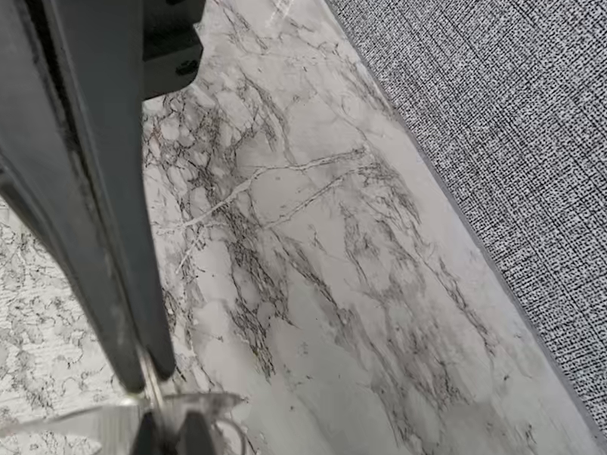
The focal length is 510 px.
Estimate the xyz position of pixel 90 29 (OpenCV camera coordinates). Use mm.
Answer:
(-40, -35, 87)

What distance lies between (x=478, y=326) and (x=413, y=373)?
0.363 ft

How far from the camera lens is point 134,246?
91 mm

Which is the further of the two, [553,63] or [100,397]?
[553,63]

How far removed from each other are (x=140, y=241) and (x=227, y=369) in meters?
0.367

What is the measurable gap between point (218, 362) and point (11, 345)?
16.8cm

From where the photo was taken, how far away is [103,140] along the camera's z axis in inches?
3.46

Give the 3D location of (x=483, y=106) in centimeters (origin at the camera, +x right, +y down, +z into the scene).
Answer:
(21.1, -14.6, 69.0)

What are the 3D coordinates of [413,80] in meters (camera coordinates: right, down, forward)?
(0.145, -0.199, 0.759)

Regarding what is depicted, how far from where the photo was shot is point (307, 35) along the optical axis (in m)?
0.744

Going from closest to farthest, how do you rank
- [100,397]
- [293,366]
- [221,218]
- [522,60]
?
[100,397] < [293,366] < [221,218] < [522,60]

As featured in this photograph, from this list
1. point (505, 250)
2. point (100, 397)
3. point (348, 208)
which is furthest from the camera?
point (505, 250)

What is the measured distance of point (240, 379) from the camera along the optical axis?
1.456 feet

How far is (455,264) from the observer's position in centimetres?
63.9

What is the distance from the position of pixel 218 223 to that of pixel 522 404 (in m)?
0.333

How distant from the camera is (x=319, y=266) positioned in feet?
1.781

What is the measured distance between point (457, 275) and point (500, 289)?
2.15 inches

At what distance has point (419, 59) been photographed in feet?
2.445

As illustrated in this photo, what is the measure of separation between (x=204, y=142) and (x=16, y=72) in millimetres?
477

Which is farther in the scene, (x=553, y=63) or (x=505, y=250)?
(x=505, y=250)

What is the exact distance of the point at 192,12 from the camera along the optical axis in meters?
0.137

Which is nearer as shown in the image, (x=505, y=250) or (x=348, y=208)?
(x=348, y=208)

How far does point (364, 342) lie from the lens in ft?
1.716
